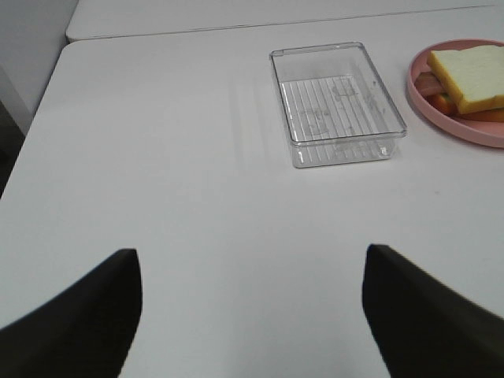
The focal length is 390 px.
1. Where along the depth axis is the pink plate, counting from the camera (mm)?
~465 mm
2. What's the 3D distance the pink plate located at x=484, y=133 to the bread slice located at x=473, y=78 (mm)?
~77 mm
